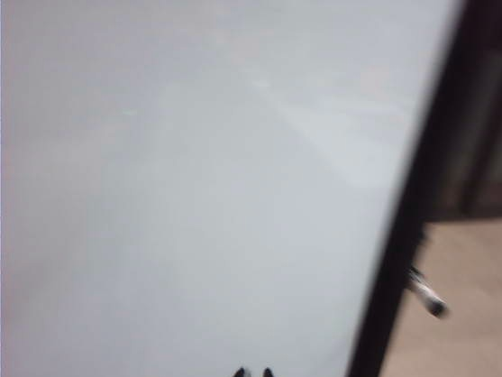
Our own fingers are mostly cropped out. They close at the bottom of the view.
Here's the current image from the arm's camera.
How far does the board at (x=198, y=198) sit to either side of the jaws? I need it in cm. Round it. left: 7
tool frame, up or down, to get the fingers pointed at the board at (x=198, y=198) down
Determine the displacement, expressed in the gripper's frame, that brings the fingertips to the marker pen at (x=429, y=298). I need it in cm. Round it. right: 14, down: 20 and forward: 24
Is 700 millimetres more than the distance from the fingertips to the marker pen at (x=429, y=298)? Yes.
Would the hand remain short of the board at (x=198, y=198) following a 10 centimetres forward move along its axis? Yes.
